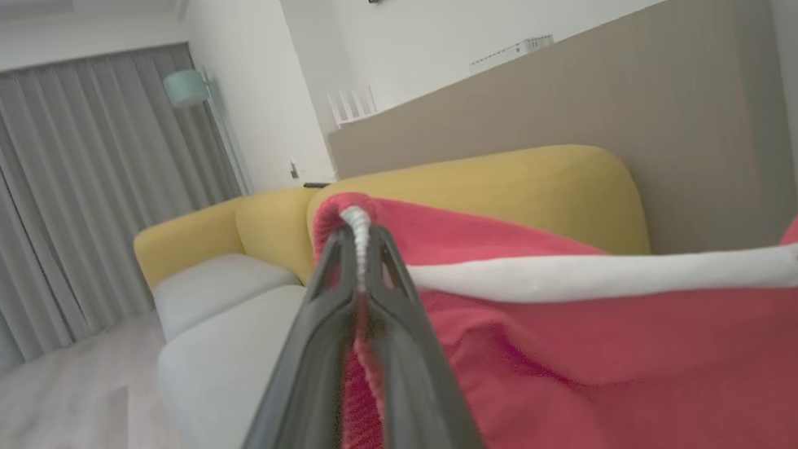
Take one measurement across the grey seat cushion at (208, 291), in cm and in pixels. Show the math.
Actual size ≈ 56.6 cm
Edges: (158, 314), (271, 264)
Size in pixels = sqrt((271 - 158)^2 + (314 - 264)^2) = 124 px
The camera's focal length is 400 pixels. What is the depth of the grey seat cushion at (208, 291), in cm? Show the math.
Depth = focal length * actual size / size in pixels = 400 * 56.6 / 124 = 182.6 cm
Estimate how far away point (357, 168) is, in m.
1.769
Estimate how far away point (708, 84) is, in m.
0.682
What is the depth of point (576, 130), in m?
0.905
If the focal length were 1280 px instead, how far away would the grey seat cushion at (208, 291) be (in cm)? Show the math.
Depth = focal length * actual size / size in pixels = 1280 * 56.6 / 124 = 584.3 cm
